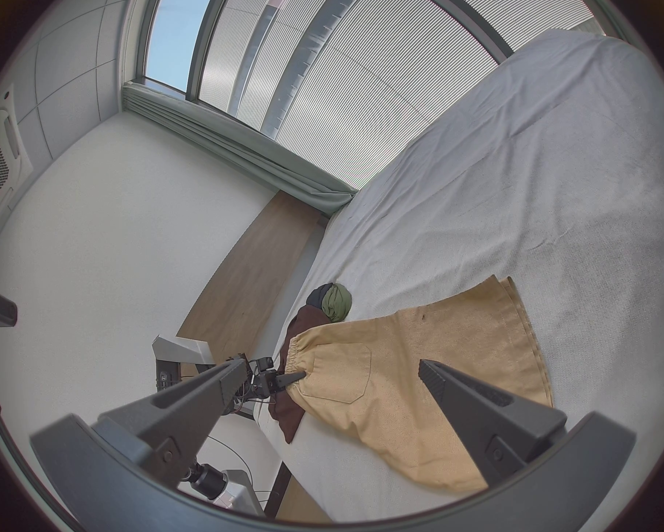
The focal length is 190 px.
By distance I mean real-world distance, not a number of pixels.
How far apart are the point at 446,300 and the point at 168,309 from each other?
116.4 cm

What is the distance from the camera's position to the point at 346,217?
114.2cm

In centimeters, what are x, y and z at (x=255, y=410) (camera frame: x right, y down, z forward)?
(-36.1, 67.9, 71.3)

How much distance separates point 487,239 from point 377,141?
1.090 metres

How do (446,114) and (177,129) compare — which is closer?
(446,114)

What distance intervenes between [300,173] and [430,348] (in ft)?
4.391

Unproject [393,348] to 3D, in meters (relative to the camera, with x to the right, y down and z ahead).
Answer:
(0.110, 0.147, 0.311)

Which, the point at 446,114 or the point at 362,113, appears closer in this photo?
the point at 446,114

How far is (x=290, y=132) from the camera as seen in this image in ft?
3.694

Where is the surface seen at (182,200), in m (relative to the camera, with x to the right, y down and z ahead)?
(-1.002, -0.440, 1.022)

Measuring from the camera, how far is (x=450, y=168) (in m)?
0.456

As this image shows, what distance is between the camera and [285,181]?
51.22 inches

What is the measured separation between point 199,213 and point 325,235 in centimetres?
88.4

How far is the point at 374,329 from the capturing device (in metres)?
0.352

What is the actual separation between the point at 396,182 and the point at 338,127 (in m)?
0.641

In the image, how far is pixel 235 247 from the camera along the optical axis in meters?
1.088

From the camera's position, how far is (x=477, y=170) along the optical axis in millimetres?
356

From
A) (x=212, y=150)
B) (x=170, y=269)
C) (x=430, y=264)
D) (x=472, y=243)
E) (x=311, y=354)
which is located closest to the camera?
(x=472, y=243)

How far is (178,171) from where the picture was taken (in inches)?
42.02

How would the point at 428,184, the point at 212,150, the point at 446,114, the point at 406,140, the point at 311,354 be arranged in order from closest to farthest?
the point at 311,354, the point at 428,184, the point at 446,114, the point at 406,140, the point at 212,150

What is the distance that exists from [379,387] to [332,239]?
0.925 meters

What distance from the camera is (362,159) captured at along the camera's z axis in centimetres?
117.7
